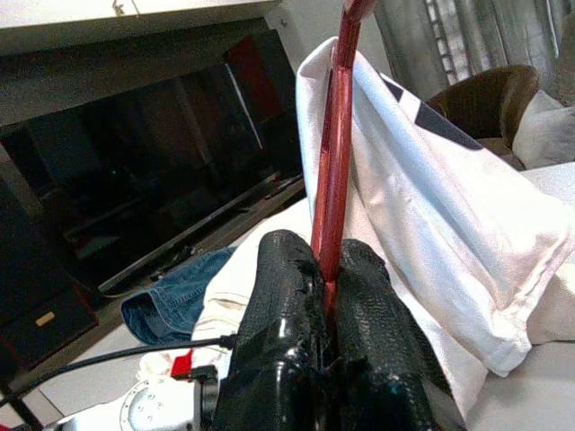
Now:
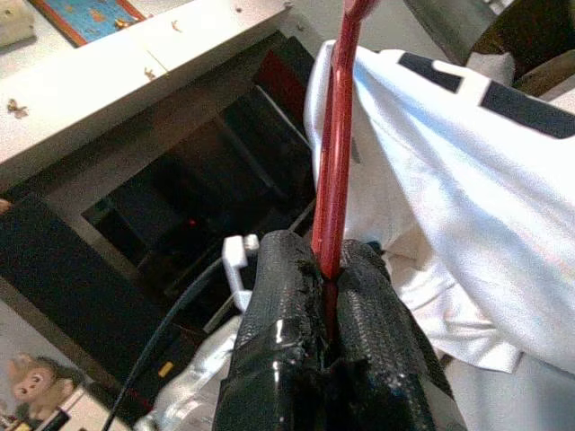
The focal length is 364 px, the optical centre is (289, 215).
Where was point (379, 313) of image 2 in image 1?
on the gripper
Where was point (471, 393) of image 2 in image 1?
hidden
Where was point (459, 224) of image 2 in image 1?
hidden
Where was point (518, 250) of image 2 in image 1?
hidden
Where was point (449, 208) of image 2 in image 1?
hidden
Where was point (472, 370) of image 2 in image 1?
hidden
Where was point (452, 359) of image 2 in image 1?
hidden
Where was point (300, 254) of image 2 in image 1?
on the gripper
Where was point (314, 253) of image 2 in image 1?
on the gripper
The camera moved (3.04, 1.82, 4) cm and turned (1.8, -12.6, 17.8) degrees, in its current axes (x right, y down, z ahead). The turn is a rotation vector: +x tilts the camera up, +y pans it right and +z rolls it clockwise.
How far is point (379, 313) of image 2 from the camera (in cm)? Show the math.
Same point in image 1: it moves with the camera, so can't triangulate
Depth by eye ≈ 6.5 cm
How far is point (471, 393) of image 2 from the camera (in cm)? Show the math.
Same point in image 1: hidden, so can't triangulate
Depth by eye ≈ 27.9 cm
